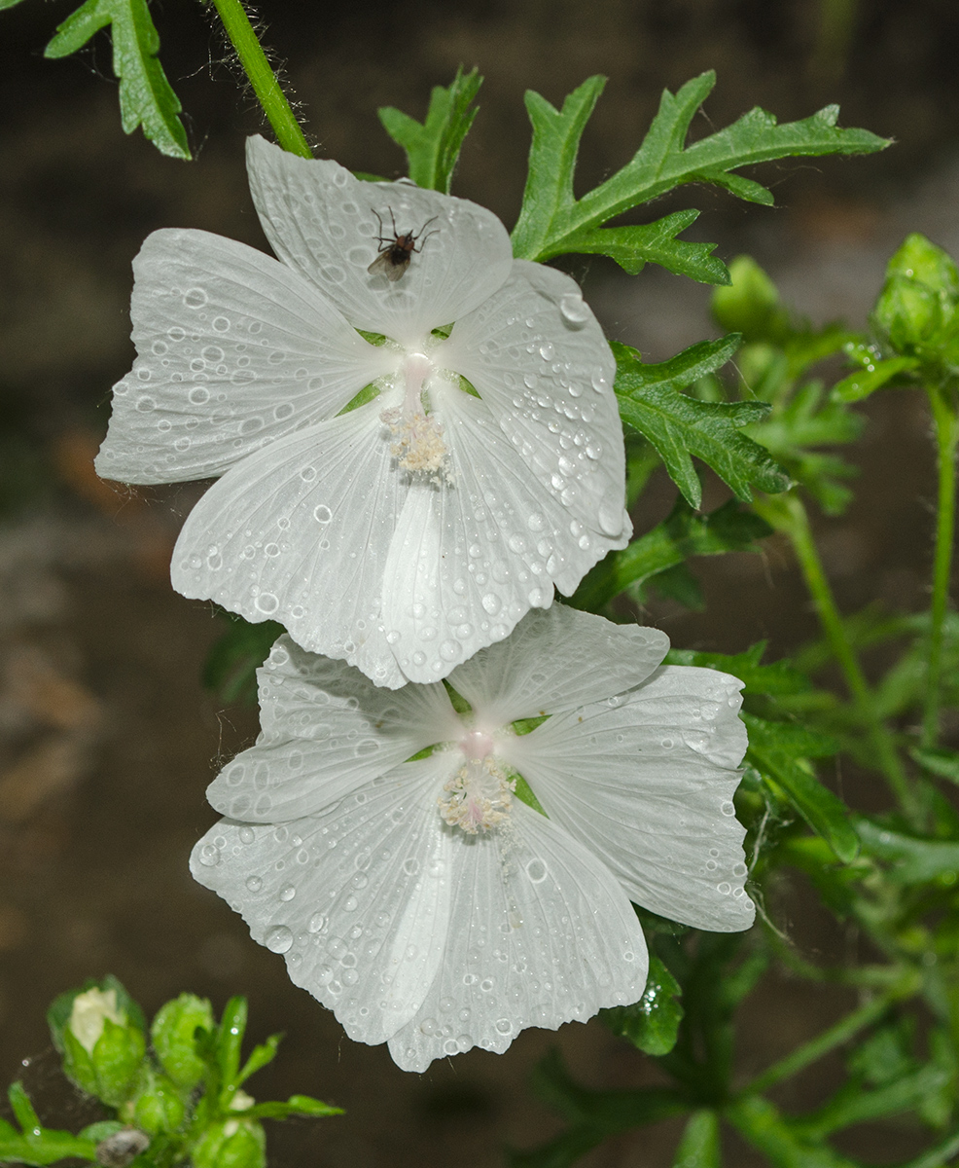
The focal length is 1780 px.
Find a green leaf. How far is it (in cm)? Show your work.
Location: (654, 164)
Edge pixels: (524, 192), (881, 139)
Size in pixels = √((881 - 524)² + (192 - 139)²) = 361 px
True size ≈ 3.5 cm
Depth = focal length · true size / size in pixels = 1780 · 3.5 / 361 = 17.3 cm
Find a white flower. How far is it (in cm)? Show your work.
Location: (467, 843)
Edge pixels: (215, 890), (737, 773)
Size in pixels = √((737 - 215)² + (890 - 773)²) = 535 px
True size ≈ 5.2 cm
Depth = focal length · true size / size in pixels = 1780 · 5.2 / 535 = 17.3 cm
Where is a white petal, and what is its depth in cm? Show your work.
Location: (224, 358)
Edge pixels: (95, 463), (322, 296)
Size in pixels = √((322 - 95)² + (463 - 296)²) = 282 px
True size ≈ 2.6 cm
Depth = focal length · true size / size in pixels = 1780 · 2.6 / 282 = 16.4 cm
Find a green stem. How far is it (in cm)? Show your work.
Location: (835, 635)
Edge pixels: (779, 496), (912, 817)
Size in pixels = √((912 - 779)² + (817 - 496)²) = 347 px
True size ≈ 4.4 cm
Depth = focal length · true size / size in pixels = 1780 · 4.4 / 347 = 22.6 cm
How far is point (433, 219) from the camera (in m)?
0.152
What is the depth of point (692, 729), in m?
0.167
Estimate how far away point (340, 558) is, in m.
0.168
